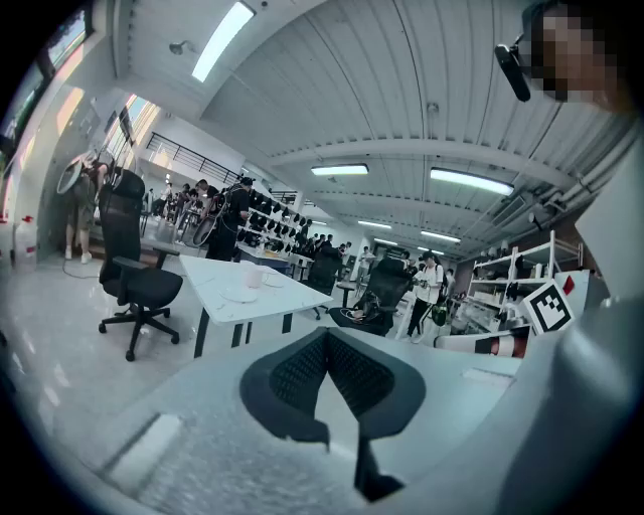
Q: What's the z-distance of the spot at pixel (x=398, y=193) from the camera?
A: about 335.7 centimetres
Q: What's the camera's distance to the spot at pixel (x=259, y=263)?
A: about 216.0 centimetres
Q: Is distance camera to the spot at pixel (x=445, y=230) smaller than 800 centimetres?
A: yes
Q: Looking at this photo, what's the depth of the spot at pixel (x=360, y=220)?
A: about 516.6 centimetres
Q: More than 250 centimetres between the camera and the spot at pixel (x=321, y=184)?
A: yes
